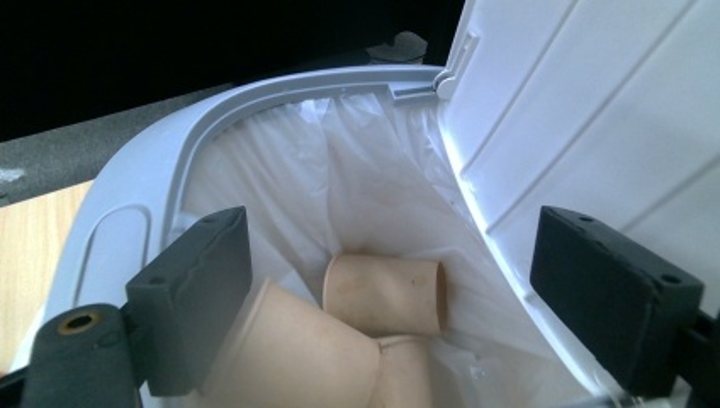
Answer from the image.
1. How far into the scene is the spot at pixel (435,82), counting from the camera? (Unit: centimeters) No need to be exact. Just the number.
18
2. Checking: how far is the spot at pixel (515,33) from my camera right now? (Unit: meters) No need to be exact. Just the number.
0.14
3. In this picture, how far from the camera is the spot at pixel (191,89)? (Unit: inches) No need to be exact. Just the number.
57
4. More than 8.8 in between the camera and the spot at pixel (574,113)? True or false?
False.
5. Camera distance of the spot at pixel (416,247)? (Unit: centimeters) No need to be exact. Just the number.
29
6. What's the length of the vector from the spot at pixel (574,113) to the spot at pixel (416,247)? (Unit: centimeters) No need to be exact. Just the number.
18
